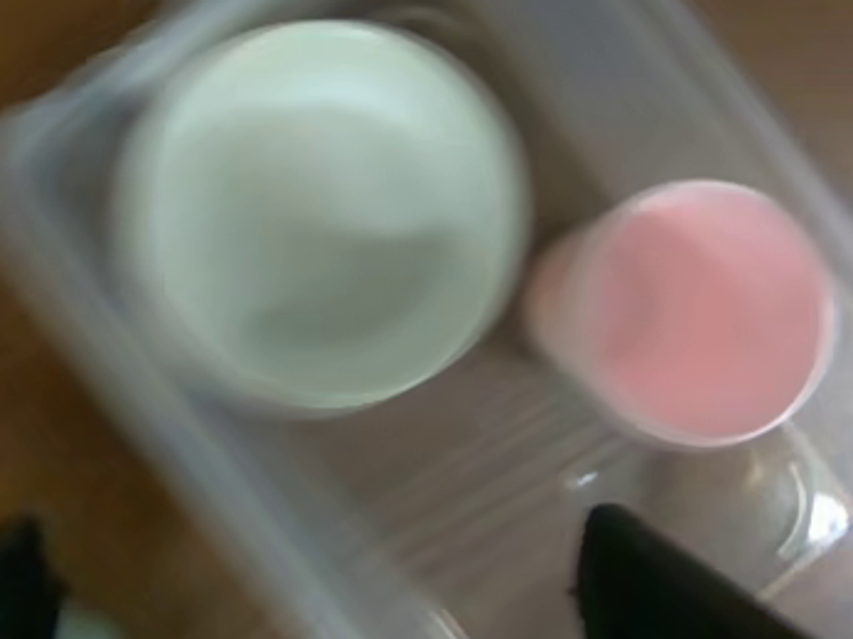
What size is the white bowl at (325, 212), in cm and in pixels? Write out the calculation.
Real size ≈ 12.1 cm
Edges: (173, 79), (475, 338)
Size in the image = √((475 − 173)² + (338 − 79)²) = 398 px
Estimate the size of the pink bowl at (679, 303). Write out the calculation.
Real size ≈ 7.7 cm
Edges: (602, 220), (793, 411)
Size in the image = √((793 − 602)² + (411 − 220)²) = 270 px
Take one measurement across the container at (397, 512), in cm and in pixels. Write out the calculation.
Real size ≈ 27.7 cm
Edges: (279, 613), (821, 185)
Size in the image = √((821 − 279)² + (613 − 185)²) = 691 px
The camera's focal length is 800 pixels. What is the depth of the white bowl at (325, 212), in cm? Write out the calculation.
Distance = focal length × real size / size in the image = 800 × 12.1 / 398 = 24.3 cm
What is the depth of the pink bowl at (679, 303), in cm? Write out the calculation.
Distance = focal length × real size / size in the image = 800 × 7.7 / 270 = 22.8 cm
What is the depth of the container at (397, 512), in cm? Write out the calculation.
Distance = focal length × real size / size in the image = 800 × 27.7 / 691 = 32.1 cm
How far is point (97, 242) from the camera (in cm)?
31.2
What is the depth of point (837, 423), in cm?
31.8
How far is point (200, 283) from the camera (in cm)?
24.9
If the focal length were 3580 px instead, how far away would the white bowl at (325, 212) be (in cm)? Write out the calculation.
Distance = focal length × real size / size in the image = 3580 × 12.1 / 398 = 108.8 cm
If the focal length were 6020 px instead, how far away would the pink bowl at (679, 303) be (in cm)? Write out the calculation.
Distance = focal length × real size / size in the image = 6020 × 7.7 / 270 = 171.7 cm
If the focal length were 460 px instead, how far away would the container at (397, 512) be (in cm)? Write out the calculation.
Distance = focal length × real size / size in the image = 460 × 27.7 / 691 = 18.4 cm
